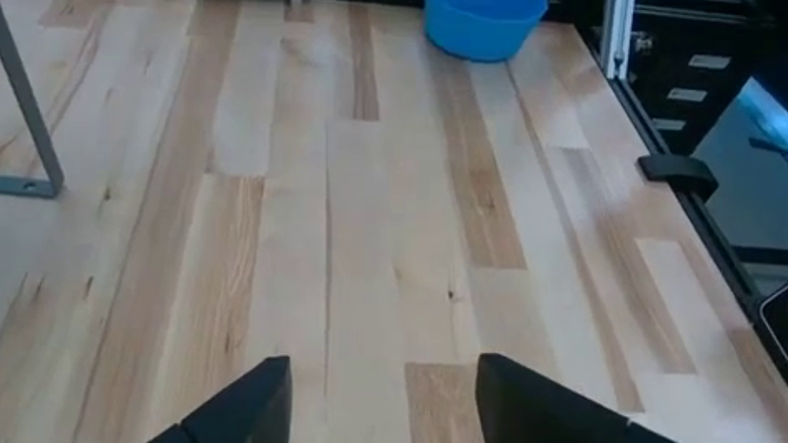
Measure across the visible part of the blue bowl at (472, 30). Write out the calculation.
True size ≈ 10.4 cm
Edge pixels: (425, 22), (538, 22)
Apparent size = 538 - 425 = 113 px
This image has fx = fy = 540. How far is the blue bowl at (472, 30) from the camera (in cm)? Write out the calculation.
Depth = focal length · true size / apparent size = 540 · 10.4 / 113 = 49.7 cm
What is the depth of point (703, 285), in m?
0.362
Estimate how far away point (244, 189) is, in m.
0.375
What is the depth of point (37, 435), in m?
0.256
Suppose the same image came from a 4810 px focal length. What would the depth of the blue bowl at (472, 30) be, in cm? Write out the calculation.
Depth = focal length · true size / apparent size = 4810 · 10.4 / 113 = 442.7 cm
